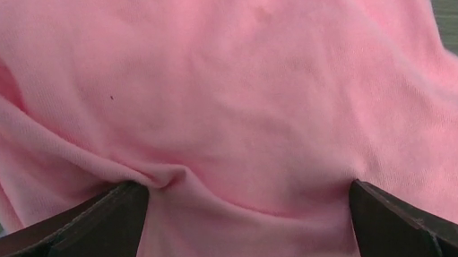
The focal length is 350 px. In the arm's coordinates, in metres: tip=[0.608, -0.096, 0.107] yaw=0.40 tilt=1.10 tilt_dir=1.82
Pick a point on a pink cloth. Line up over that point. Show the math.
Pink cloth: pixel (240, 71)
Spot straight below the gripper: (248, 188)
Offset right in the picture ≈ -0.010 m
Offset up in the picture ≈ 0.044 m
Picture right, in the arm's axes = (cos(yaw), sin(yaw)) = (cos(0.40), sin(0.40)) = (0.921, 0.389)
Picture up, in the arm's axes = (-sin(yaw), cos(yaw)) = (-0.389, 0.921)
Move = offset right × picture right + offset up × picture up = -0.010 × (0.921, 0.389) + 0.044 × (-0.389, 0.921) = (-0.026, 0.037) m
New position = tip + move = (0.608, -0.096) + (-0.026, 0.037) = (0.582, -0.059) m
Length of the move = √((-0.026)² + 0.037²) = 0.045 m
Already lined up (within 0.02 m)? 0.045 ≥ 0.02, so no
